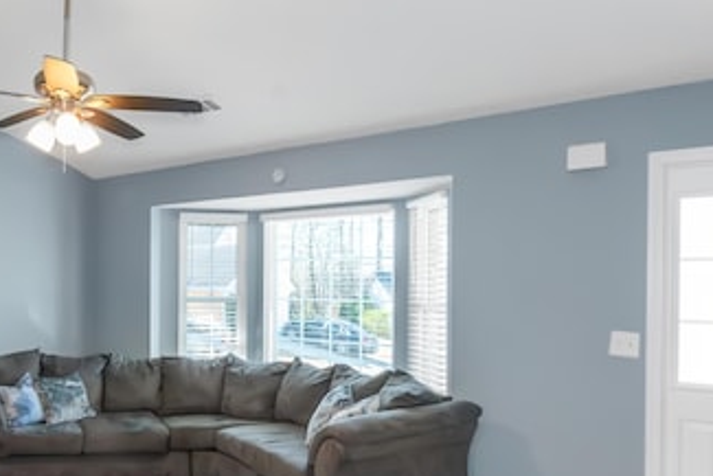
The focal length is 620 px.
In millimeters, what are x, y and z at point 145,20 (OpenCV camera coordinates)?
(-1078, -1094, 3137)

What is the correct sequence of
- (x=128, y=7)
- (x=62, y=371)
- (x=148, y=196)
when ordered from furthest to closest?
(x=148, y=196)
(x=62, y=371)
(x=128, y=7)

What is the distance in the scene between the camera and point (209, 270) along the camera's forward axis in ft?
18.0

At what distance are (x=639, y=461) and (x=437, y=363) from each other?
1.33 meters

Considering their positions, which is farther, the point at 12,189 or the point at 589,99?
the point at 12,189

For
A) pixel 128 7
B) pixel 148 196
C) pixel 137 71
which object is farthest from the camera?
pixel 148 196

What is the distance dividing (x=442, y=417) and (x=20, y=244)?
3.62 m

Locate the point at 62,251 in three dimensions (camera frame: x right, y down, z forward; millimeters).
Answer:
(-2628, 104, 5192)

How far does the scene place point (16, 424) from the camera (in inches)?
145

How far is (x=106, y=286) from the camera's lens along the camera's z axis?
17.8ft

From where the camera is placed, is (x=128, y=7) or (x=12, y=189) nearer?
(x=128, y=7)

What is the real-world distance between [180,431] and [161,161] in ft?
7.45

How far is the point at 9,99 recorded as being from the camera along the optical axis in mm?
4138

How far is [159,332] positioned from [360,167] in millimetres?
2381

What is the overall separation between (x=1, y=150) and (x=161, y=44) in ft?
7.32

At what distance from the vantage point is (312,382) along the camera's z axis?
4411 mm

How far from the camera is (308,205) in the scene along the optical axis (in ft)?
17.0

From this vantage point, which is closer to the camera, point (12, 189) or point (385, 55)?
point (385, 55)

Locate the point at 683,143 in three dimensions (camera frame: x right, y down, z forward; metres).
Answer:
(1.49, -0.42, 3.45)

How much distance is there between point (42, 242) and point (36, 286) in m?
0.39

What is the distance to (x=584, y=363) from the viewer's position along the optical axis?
352 cm

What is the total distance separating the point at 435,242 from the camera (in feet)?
14.7

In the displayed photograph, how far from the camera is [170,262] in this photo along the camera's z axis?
214 inches
